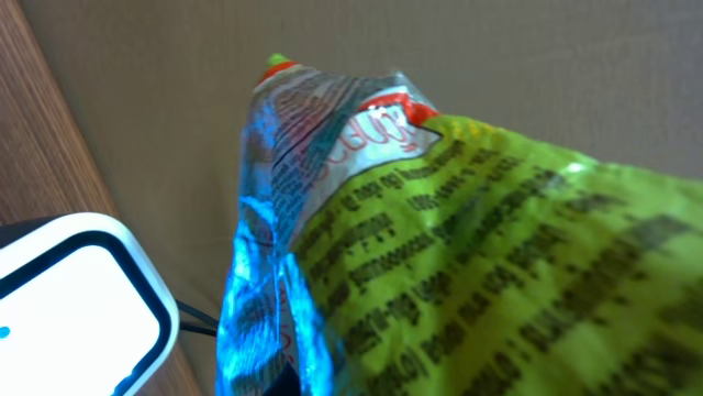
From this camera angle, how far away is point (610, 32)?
183 mm

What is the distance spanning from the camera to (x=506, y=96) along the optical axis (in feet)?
0.664

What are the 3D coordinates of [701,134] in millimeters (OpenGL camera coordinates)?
(194, 34, -194)

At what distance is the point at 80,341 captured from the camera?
14.7cm

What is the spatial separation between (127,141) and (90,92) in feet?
0.127

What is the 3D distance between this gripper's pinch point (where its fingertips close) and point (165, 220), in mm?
223

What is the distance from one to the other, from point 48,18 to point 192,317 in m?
0.236

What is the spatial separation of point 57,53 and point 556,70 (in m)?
0.310

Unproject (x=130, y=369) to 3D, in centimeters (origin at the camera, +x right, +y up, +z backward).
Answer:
(-10.2, -8.1, -16.6)

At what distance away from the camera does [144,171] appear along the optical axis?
256mm

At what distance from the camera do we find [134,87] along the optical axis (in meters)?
0.234

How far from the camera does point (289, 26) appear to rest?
0.207 meters

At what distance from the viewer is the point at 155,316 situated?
6.99 inches

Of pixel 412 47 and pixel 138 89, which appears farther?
pixel 138 89

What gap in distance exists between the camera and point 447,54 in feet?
0.654

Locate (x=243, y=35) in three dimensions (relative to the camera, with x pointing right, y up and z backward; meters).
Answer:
(-0.063, 0.097, -0.212)

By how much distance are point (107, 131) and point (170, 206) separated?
0.067 metres

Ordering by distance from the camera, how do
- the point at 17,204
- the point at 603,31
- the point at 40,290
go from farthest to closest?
the point at 17,204 > the point at 603,31 > the point at 40,290

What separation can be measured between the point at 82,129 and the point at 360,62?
0.203 metres

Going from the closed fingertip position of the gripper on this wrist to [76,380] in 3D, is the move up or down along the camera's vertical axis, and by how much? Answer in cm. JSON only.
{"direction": "down", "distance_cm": 4.0}

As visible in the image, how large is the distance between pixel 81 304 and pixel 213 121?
131 millimetres

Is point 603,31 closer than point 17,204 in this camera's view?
Yes

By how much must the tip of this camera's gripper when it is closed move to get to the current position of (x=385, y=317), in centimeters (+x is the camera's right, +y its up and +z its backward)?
(0.6, 1.7, 4.1)

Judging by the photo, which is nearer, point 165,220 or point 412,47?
point 412,47

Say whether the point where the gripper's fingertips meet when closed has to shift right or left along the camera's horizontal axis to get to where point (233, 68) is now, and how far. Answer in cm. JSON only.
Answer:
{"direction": "left", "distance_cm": 7.1}

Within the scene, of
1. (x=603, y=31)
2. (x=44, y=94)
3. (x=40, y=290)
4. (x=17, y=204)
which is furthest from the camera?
(x=44, y=94)

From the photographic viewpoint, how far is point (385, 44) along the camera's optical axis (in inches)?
7.97
